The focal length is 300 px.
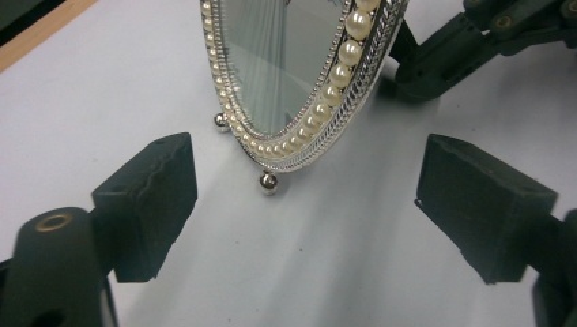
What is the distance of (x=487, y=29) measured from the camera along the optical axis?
134 mm

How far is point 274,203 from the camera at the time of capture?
0.525 ft

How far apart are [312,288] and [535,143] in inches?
5.55

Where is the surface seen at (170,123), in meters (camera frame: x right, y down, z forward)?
(-0.082, -0.028, 0.205)

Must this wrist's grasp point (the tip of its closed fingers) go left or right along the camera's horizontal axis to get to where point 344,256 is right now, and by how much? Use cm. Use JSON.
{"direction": "right", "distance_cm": 2.2}

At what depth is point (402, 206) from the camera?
149 millimetres

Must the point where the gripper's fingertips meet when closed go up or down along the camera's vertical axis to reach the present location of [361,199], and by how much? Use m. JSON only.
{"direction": "down", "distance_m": 0.023}

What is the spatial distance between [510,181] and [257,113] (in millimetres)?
111

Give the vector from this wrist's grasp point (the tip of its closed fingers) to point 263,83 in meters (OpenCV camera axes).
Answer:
(-0.017, -0.035, 0.039)

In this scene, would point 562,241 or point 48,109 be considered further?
point 48,109

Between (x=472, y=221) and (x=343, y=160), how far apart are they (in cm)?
9.6

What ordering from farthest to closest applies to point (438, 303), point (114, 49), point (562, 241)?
point (114, 49) → point (438, 303) → point (562, 241)

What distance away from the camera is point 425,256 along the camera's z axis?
0.441 feet

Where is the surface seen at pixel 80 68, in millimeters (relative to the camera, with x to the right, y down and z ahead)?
(-183, -84, 258)

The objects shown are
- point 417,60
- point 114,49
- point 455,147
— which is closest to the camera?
point 455,147

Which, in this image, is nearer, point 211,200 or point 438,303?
point 438,303

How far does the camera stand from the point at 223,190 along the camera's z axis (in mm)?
169

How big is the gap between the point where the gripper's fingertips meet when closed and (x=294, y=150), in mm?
19

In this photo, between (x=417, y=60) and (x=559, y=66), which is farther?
(x=559, y=66)

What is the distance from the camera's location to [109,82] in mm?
241

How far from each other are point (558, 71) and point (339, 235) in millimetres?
173

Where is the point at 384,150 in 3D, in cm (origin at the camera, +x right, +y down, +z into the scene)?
(5.5, -0.8, 16.8)

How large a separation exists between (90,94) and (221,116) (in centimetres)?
12.7

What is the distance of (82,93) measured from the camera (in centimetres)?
23.8

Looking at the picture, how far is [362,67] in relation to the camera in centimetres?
9.5

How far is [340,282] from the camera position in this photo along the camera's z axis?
0.438ft

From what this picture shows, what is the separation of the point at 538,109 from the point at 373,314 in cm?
15.0
